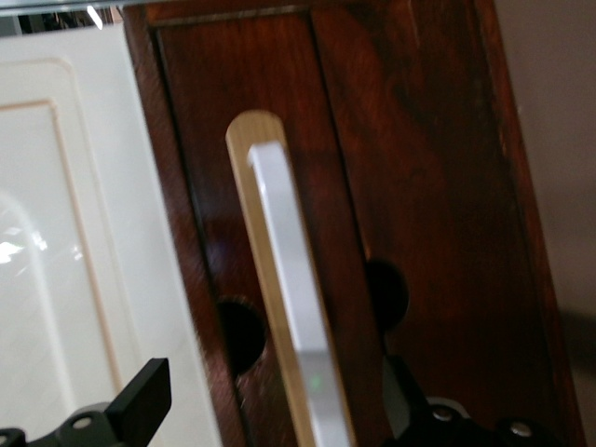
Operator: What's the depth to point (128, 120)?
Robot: The range from the camera to point (128, 120) is 17.5 centimeters.
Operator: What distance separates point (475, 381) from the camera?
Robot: The depth at point (475, 381) is 20.3 centimeters.
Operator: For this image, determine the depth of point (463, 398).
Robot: From the viewpoint of this photo, point (463, 398) is 20.2 centimeters away.
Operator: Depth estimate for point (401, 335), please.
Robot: From the lens, point (401, 335) is about 19.4 centimeters away.
